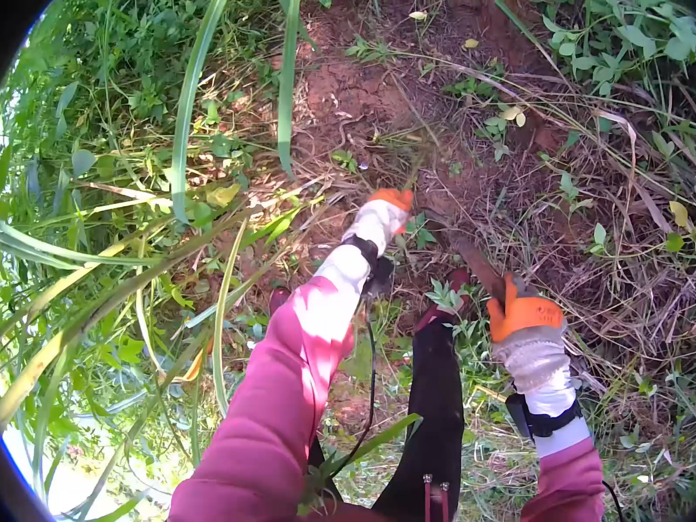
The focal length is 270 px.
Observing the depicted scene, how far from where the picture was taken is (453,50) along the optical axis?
495 millimetres

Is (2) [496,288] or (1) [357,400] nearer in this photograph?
(2) [496,288]

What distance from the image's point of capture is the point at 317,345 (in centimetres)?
27.2

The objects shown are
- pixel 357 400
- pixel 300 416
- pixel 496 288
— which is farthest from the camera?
pixel 357 400

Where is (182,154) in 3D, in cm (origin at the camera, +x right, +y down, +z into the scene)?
(-12.4, -7.8, 15.9)

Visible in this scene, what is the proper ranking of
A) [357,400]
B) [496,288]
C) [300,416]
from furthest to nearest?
1. [357,400]
2. [496,288]
3. [300,416]

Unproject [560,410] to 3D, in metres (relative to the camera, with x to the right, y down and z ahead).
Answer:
(0.235, 0.172, 0.193)

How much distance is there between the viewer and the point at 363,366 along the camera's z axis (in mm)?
946

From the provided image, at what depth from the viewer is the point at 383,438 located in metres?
0.35

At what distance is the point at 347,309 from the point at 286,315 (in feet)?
0.27

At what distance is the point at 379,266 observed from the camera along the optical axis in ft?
1.38

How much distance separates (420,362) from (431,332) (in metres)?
0.10

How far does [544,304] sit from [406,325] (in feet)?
1.90

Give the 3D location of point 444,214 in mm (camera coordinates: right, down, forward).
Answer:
(257, -124, 672)

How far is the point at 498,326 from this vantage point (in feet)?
0.95

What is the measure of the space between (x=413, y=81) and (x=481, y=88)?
0.584ft

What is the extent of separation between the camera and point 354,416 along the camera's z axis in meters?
1.14

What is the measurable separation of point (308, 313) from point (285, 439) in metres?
0.14

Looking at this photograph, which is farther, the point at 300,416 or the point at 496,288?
the point at 496,288

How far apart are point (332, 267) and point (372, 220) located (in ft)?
0.36

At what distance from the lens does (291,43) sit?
12.3 cm

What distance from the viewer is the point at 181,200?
188 millimetres
